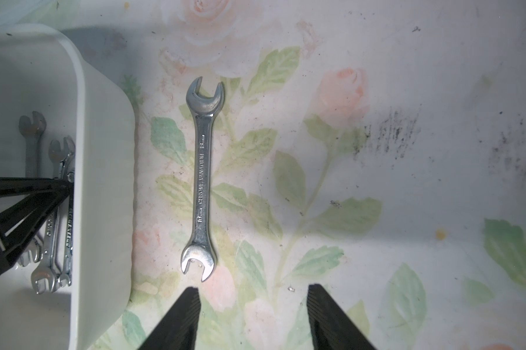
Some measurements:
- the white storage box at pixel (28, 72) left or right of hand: left
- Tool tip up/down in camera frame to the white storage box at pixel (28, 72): up
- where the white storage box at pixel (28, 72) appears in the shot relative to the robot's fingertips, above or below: above
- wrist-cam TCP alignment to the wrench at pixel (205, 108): left: 3.9 cm, then up: 6.2 cm
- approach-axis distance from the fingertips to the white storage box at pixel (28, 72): 13.7 cm
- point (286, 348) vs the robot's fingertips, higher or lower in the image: lower
